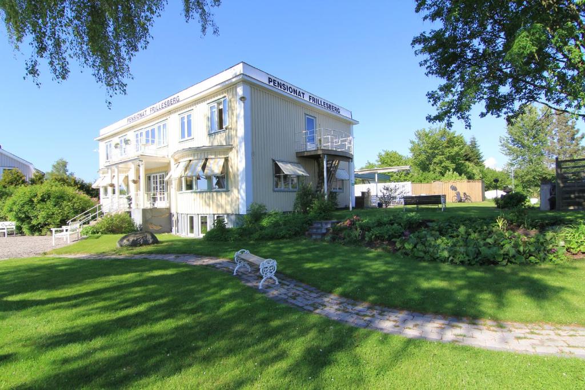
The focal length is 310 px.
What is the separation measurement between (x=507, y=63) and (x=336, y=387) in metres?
9.25

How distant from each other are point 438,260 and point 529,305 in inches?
111

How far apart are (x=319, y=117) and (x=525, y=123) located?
46257mm

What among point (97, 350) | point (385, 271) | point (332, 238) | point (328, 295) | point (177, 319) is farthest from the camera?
point (332, 238)

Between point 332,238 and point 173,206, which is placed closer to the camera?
point 332,238

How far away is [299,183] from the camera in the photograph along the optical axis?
699 inches

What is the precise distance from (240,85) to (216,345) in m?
13.2

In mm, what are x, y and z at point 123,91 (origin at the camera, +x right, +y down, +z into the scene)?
(-5037, -3092, 9227)

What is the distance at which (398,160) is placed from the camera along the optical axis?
6253 centimetres

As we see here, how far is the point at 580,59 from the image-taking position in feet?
23.7

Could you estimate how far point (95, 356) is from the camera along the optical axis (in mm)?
3547

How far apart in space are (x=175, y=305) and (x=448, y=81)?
9867 mm

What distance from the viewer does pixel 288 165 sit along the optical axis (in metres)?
16.6

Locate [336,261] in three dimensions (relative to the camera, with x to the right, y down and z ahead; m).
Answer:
(1.13, 1.73, 8.02)

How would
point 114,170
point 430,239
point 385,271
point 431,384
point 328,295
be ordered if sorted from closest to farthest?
point 431,384 < point 328,295 < point 385,271 < point 430,239 < point 114,170

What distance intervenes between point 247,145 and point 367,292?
1065 cm

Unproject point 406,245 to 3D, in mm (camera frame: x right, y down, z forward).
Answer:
(3079, 1358, 8383)

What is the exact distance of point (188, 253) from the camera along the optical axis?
33.1ft

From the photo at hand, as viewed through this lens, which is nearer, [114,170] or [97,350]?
[97,350]

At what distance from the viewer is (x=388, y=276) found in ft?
21.5

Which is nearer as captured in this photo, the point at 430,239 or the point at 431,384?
the point at 431,384

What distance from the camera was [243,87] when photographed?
14805 mm

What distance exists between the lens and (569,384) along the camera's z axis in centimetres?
297
